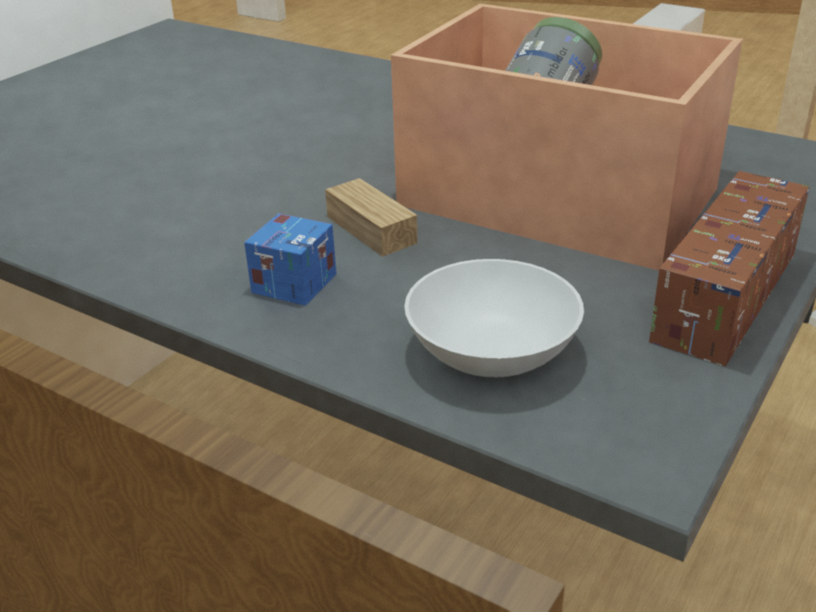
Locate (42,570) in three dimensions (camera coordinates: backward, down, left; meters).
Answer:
(-0.548, 0.155, 0.214)

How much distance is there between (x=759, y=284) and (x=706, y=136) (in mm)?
195

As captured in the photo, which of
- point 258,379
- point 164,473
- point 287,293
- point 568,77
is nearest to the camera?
point 164,473

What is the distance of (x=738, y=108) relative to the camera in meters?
2.919

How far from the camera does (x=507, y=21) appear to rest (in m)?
1.071

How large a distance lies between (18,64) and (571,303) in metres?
1.037

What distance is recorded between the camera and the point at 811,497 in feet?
5.040

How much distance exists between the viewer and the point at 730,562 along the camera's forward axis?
1.429 meters

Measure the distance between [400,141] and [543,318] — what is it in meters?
0.283

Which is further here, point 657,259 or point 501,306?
point 657,259

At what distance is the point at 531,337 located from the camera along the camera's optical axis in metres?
0.814

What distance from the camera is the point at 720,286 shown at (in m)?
0.746

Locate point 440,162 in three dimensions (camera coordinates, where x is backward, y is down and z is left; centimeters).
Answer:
(-97.8, -15.0, -3.4)

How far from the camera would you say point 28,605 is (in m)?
0.593

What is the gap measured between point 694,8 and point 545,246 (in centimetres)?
215.4

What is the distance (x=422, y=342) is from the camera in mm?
755

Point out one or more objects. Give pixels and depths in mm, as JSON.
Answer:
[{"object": "bowl", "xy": [494, 315], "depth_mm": 838}, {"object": "box", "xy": [727, 267], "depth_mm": 766}]

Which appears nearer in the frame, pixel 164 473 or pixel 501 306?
pixel 164 473
